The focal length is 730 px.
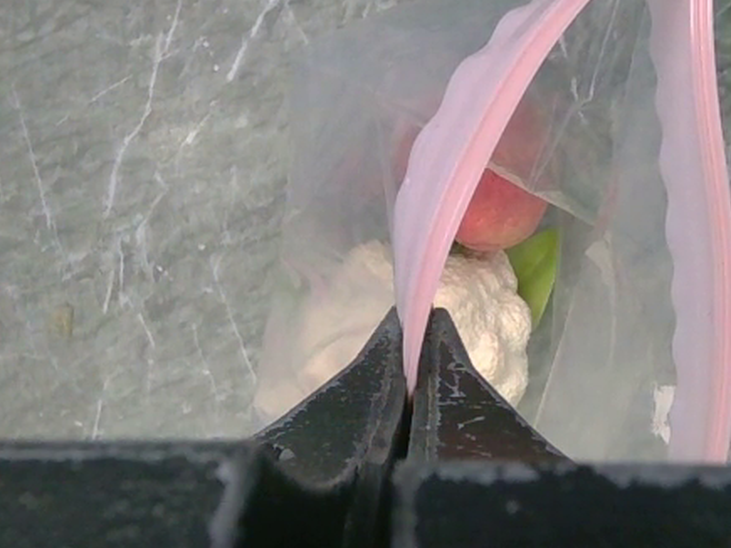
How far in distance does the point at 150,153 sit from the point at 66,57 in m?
0.078

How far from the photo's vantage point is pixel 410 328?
0.409 feet

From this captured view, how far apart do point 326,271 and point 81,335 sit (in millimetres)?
143

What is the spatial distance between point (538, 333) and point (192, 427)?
0.656ft

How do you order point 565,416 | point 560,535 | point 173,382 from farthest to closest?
point 173,382 → point 565,416 → point 560,535

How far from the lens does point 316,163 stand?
1.378 ft

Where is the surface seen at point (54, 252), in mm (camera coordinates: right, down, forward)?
(-176, -13, 437)

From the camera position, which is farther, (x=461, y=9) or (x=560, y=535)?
(x=461, y=9)

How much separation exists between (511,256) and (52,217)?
10.39 inches

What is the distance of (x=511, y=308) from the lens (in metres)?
0.340

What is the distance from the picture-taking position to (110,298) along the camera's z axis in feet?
1.417

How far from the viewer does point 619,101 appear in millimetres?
396

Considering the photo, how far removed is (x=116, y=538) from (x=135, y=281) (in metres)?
0.414

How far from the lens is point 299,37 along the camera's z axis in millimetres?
425

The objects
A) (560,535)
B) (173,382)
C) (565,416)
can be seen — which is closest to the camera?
(560,535)

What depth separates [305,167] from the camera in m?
0.421

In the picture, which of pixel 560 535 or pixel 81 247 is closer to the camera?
pixel 560 535

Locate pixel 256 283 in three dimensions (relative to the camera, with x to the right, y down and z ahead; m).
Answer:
(-0.060, 0.005, 0.422)

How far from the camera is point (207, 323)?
16.71 inches

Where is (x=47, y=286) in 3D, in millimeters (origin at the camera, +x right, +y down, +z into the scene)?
(-179, 6, 437)

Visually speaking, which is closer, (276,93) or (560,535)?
(560,535)

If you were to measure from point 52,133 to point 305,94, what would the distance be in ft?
0.487

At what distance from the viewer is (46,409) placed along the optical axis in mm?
434
